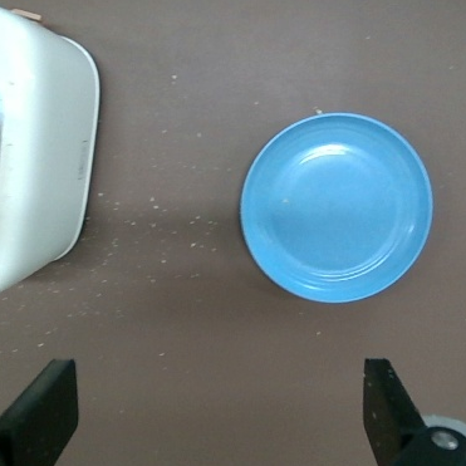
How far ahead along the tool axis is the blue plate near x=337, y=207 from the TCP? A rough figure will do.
358 mm
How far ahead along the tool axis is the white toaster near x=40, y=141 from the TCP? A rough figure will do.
205 mm
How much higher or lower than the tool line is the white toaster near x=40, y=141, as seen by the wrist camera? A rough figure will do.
77 mm up
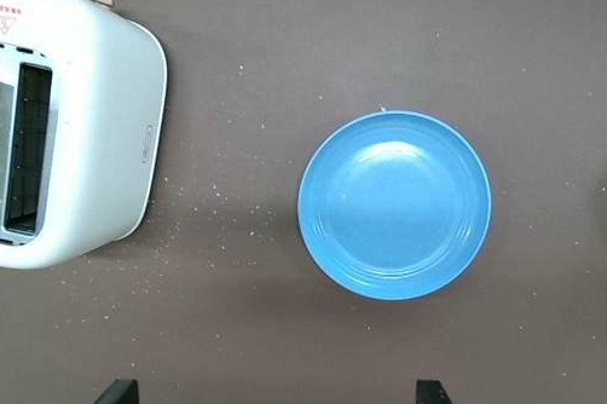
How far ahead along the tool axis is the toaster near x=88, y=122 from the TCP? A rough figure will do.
198 mm
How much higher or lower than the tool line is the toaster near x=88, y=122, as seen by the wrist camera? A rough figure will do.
113 mm up
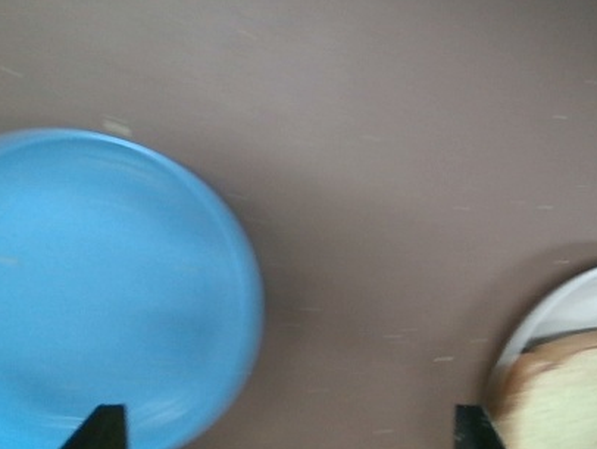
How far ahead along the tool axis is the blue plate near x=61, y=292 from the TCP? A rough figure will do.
169 mm
